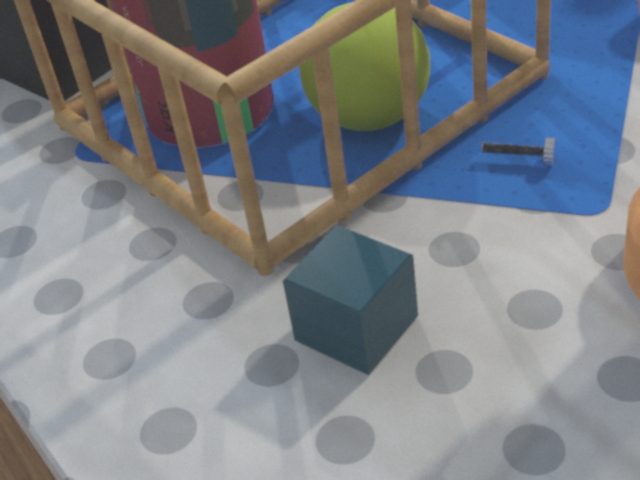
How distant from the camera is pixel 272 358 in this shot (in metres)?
0.47

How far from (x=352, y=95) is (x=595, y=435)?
213 mm

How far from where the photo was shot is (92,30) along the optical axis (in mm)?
632

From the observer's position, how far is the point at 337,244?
0.46 meters

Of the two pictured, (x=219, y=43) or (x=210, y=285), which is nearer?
(x=210, y=285)

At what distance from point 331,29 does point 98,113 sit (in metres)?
0.17

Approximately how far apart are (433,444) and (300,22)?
0.33 m

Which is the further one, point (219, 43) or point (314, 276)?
point (219, 43)

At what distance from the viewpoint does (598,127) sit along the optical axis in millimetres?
558

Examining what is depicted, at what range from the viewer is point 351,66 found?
53.4cm

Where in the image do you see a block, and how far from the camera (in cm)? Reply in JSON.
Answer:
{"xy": [352, 298], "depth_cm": 43.4}

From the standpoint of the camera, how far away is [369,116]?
54.8 cm

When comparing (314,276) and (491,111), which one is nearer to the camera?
(314,276)

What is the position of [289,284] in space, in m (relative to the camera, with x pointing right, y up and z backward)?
(-0.013, -0.019, -0.446)

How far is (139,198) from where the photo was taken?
561 millimetres

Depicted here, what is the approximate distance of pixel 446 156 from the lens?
555 mm

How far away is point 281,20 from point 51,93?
0.16 metres

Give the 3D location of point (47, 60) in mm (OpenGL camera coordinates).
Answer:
(-149, 98, -584)
